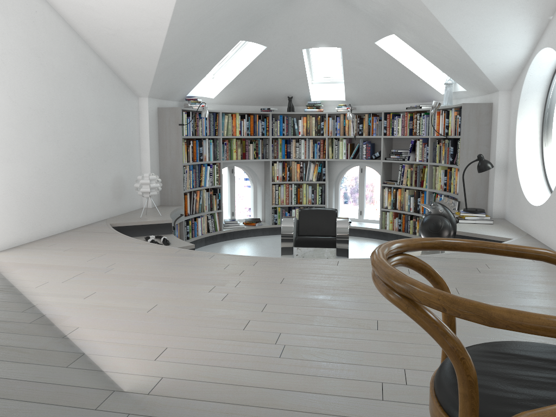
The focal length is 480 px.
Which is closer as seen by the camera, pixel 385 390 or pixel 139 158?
pixel 385 390

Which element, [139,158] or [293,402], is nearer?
[293,402]

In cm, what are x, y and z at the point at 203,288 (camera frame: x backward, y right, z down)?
(-306, -47, 60)

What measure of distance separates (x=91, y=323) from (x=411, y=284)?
214cm

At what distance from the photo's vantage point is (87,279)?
3.26 m

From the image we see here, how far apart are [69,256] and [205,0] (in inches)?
108

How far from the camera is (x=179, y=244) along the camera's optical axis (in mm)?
5117

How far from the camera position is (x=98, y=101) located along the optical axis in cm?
546

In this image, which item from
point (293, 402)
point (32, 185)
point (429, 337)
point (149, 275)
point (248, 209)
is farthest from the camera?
point (248, 209)

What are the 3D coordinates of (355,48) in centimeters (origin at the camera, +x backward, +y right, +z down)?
(-684, 111, -207)

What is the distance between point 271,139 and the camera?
7.92 m

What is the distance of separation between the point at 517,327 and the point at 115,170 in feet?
18.6

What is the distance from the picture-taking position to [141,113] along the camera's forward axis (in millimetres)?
6397

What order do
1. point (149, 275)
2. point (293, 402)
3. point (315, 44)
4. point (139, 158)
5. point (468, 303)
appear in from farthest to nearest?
point (315, 44), point (139, 158), point (149, 275), point (293, 402), point (468, 303)

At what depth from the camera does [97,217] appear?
18.0 ft

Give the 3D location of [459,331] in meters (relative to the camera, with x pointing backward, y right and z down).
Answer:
(-2.38, 0.90, 0.68)

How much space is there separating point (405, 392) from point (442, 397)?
3.23ft

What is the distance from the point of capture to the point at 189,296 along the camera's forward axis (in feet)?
9.57

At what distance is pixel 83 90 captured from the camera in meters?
5.17

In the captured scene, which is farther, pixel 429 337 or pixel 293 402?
pixel 429 337

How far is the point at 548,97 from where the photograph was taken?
199 inches

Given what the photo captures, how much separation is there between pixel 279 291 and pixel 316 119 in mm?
5369

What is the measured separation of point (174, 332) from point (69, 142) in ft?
10.8
